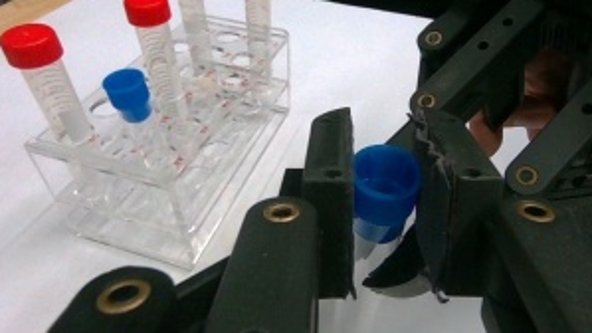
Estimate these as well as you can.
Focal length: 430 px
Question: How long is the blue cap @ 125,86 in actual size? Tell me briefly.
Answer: Probably 2.3 centimetres.

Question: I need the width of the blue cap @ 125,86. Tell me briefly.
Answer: 1.5 centimetres

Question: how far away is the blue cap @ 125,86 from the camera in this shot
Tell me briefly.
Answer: 17.6 centimetres.

